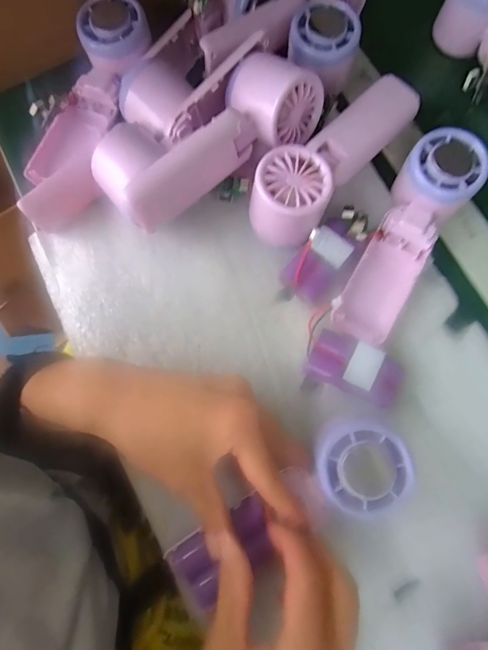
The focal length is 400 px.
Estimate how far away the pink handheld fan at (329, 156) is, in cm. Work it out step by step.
Opposite edges: (396, 76), (256, 235)
Actual span ~ 16.4 cm
Apparent span = sqrt((396 - 256)**2 + (235 - 76)**2) = 212 px
Depth = focal length * actual span / apparent span = 400 * 16.4 / 212 = 30.9 cm
